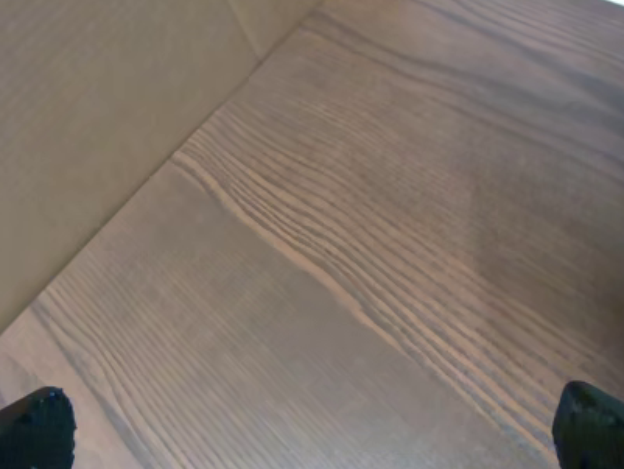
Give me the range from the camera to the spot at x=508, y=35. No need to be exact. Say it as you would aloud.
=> Four hundred fifty-two millimetres
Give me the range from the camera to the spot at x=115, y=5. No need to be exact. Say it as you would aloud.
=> Three hundred seventy-six millimetres
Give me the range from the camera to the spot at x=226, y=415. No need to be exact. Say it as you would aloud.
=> Three hundred seventy-seven millimetres
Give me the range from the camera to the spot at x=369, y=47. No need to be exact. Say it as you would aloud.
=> Four hundred eighty-seven millimetres
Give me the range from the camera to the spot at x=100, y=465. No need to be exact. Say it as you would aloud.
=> Three hundred eighty-six millimetres
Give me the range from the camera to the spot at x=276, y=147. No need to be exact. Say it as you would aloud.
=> Four hundred sixty-eight millimetres
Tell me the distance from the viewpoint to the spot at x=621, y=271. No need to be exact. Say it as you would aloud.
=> Three hundred forty-eight millimetres
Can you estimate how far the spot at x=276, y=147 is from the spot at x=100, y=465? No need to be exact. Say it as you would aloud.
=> Three hundred one millimetres
